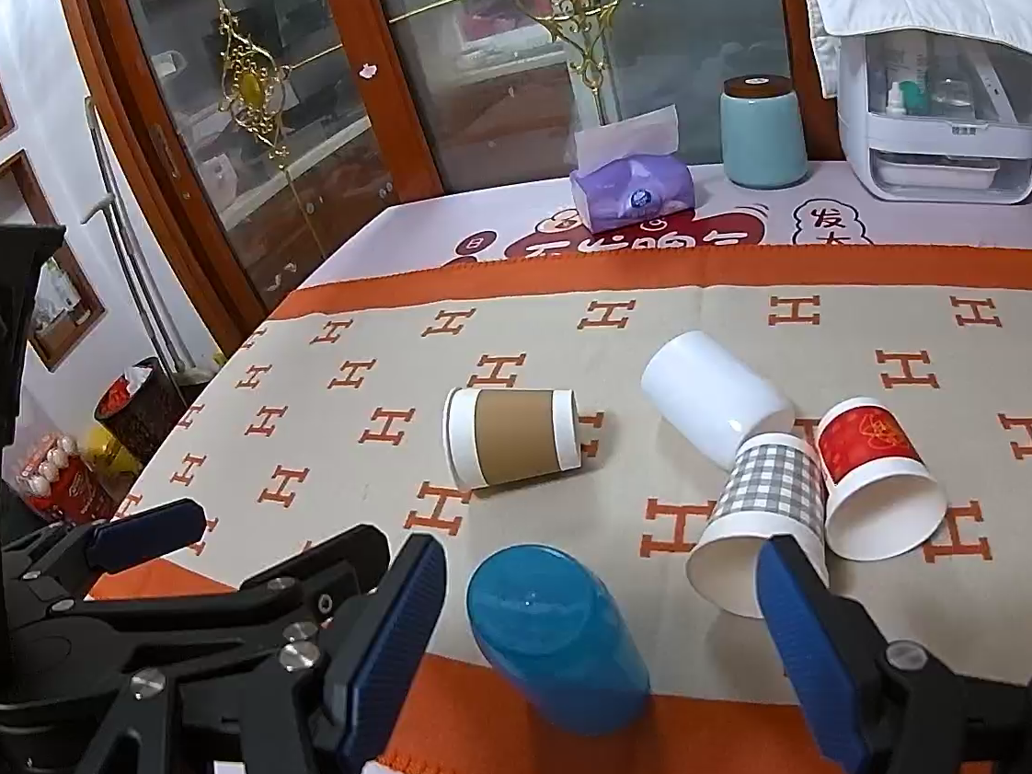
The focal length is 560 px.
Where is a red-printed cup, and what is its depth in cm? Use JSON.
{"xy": [887, 502], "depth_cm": 28.6}
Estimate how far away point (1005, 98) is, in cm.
45.6
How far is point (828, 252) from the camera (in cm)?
53.3
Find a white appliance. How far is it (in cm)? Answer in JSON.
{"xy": [928, 53], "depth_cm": 46.9}
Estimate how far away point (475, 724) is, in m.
0.266
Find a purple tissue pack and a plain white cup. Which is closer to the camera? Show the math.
Purple tissue pack: at (626, 190), depth ≈ 63.3 cm
Plain white cup: at (703, 389), depth ≈ 35.4 cm
Compare the depths: 35.4 < 63.3
Closer to the camera: plain white cup
